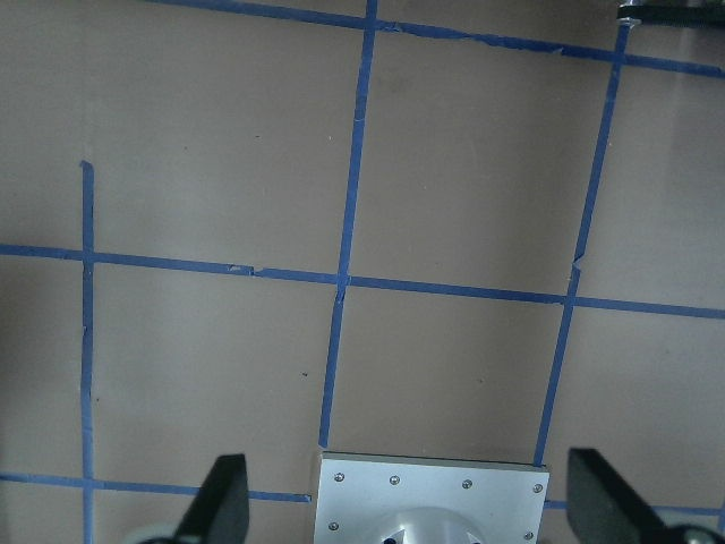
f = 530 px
The camera sees point (x=326, y=205) at a depth of 507 mm.
From where the picture was taken, point (x=412, y=390) is about 553 mm away.
The z-distance from the camera to point (x=621, y=105) is 504 mm.
Compared with point (x=329, y=95), point (x=399, y=448) is farther from the lens by 79 mm.
From where the picture was taken, point (x=3, y=53) is about 462 mm away.
